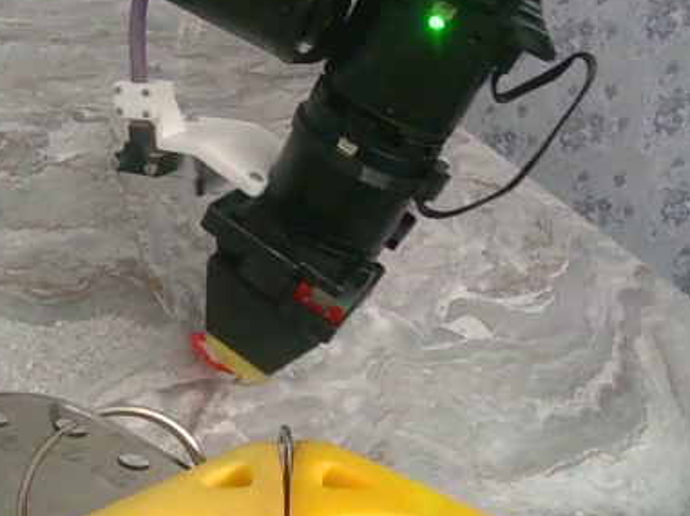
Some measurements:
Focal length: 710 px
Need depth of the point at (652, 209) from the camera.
around 70.8cm
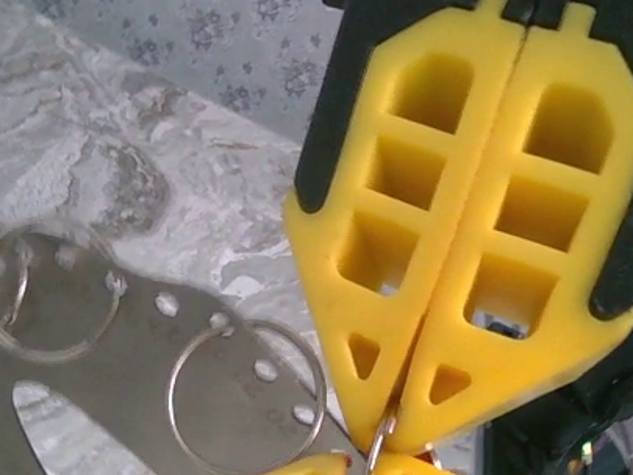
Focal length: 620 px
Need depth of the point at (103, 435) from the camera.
around 34.2cm
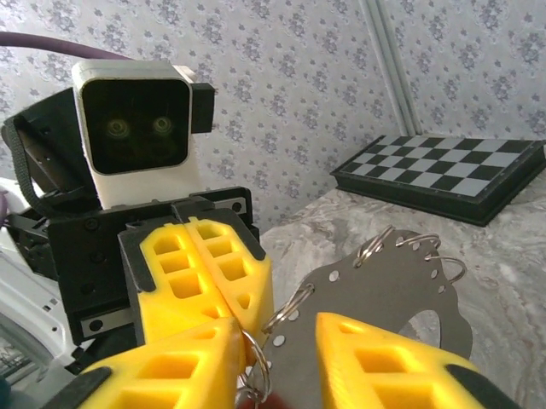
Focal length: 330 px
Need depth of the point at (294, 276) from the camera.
around 59.0cm
